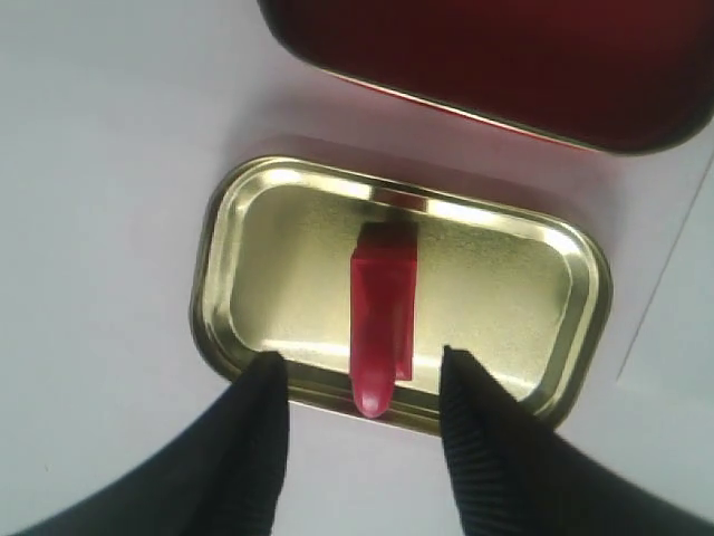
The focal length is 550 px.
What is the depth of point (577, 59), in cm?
16.3
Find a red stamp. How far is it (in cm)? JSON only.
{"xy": [385, 295], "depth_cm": 16.7}
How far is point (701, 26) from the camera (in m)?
0.156
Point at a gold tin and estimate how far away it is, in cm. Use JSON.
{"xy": [210, 283], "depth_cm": 19.4}
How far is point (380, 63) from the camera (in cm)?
16.6
